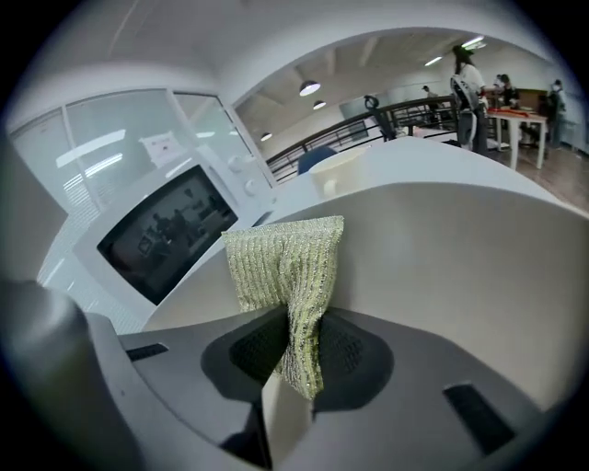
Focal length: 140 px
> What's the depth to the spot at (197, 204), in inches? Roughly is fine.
10 inches
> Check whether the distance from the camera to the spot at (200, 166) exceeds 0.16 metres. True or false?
true
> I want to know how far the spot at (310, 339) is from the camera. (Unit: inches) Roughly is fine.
3 inches
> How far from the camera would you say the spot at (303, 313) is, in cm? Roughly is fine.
9 centimetres
